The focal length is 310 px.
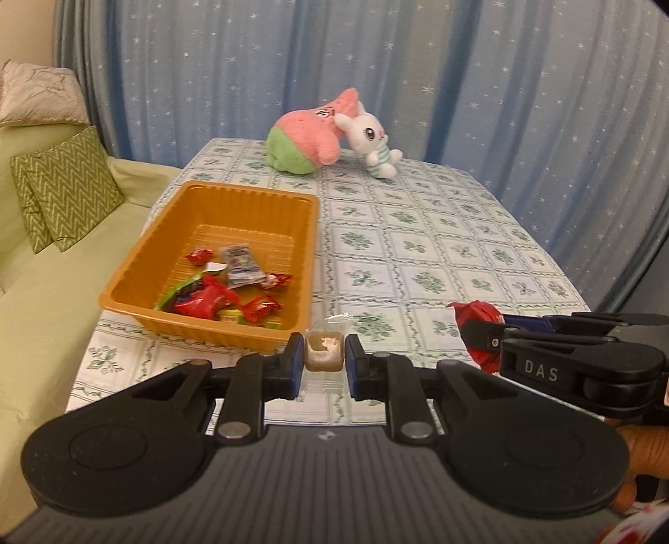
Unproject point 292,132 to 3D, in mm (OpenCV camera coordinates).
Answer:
(-68, -274, 607)

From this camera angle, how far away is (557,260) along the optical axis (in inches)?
44.49

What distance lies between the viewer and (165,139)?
3.655 ft

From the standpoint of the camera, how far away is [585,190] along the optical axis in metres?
0.892

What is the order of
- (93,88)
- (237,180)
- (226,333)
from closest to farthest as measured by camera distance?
(226,333), (237,180), (93,88)

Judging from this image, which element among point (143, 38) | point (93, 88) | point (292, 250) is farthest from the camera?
point (93, 88)

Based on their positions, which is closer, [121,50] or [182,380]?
[182,380]

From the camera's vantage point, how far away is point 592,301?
1055 millimetres

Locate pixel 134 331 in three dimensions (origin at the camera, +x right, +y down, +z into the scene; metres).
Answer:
(-0.220, 0.077, 0.306)

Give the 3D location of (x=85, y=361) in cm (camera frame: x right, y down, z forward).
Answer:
(-26.7, 10.7, 25.9)

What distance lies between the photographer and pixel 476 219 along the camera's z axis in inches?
25.53

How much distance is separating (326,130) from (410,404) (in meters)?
0.626

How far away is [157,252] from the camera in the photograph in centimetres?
35.6

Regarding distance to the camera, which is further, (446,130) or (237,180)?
(446,130)

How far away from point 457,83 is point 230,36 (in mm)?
756

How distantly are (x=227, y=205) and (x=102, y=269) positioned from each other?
663 millimetres

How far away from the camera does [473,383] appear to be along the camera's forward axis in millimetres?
81

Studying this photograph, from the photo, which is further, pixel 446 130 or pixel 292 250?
pixel 446 130

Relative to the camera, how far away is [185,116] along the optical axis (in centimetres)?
102.1

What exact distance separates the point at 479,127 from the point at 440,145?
0.495ft

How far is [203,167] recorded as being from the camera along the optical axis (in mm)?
645

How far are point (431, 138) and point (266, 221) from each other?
0.713 meters

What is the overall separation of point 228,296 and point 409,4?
0.919m
